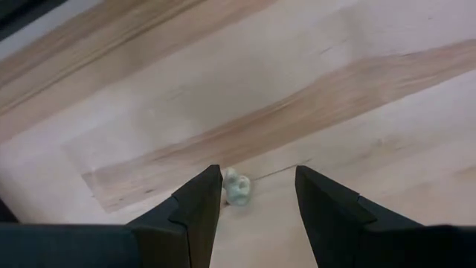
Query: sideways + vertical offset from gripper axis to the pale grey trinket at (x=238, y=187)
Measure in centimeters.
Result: 1.1 centimeters left, 0.6 centimeters down
